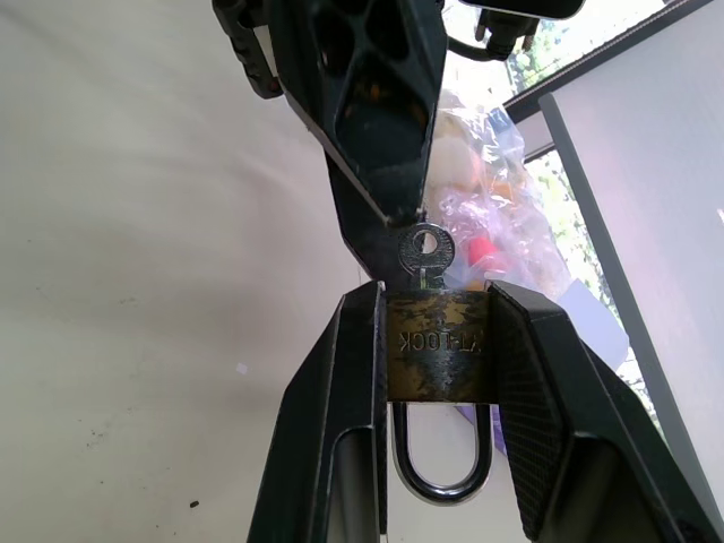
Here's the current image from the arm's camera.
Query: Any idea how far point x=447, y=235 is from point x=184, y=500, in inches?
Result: About 5.6 in.
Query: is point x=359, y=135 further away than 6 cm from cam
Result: yes
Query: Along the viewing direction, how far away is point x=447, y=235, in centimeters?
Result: Somewhere near 10.5 cm.
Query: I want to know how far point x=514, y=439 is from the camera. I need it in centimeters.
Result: It's about 7.6 cm away.
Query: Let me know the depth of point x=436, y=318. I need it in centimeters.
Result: Around 9.4 cm.
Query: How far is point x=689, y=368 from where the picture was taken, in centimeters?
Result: Estimated at 59.5 cm.
